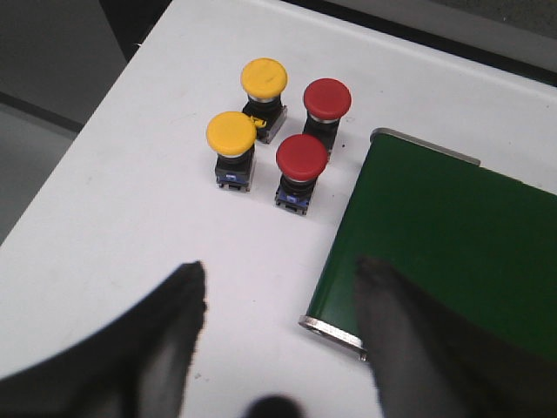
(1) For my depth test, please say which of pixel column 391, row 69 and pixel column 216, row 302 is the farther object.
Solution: pixel column 391, row 69
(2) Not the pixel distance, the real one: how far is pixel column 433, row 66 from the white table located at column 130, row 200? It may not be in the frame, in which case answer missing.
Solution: 33.0 cm
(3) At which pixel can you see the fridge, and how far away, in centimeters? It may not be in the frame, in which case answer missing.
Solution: missing
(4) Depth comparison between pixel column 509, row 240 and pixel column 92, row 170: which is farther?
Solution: pixel column 92, row 170
